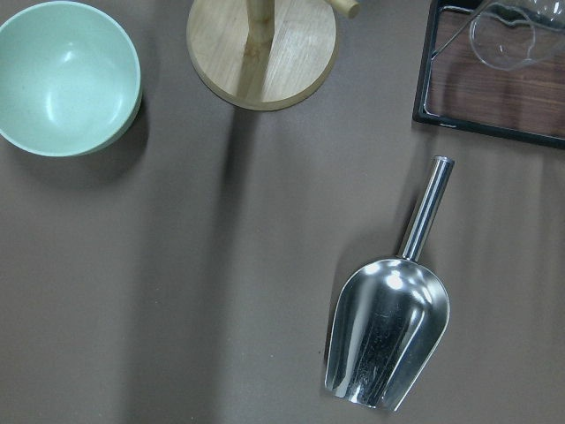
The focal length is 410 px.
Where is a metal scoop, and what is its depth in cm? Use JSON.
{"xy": [391, 317], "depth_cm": 36.6}
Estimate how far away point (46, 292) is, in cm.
38.3
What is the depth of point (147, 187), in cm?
39.4
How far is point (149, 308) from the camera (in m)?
0.39
